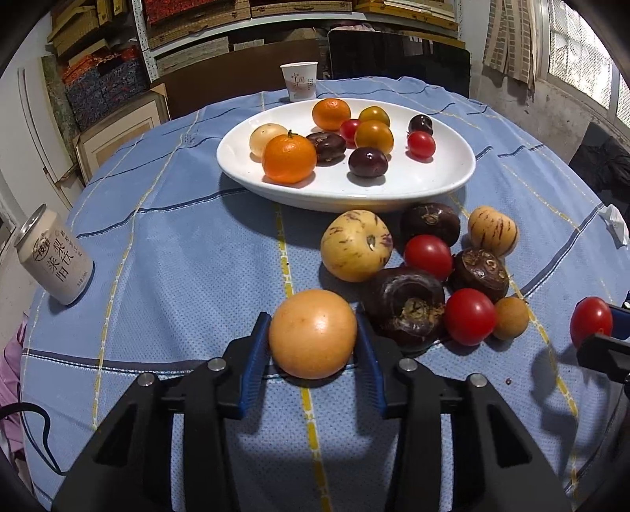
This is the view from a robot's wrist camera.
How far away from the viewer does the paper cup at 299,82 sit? 36.7 cm.
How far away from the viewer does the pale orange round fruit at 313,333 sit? 9.8 cm.
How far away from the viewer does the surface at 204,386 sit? 6.5 cm.
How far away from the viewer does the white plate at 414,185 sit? 18.9 cm.
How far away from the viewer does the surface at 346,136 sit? 23.1 cm.
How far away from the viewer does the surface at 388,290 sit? 11.0 cm.
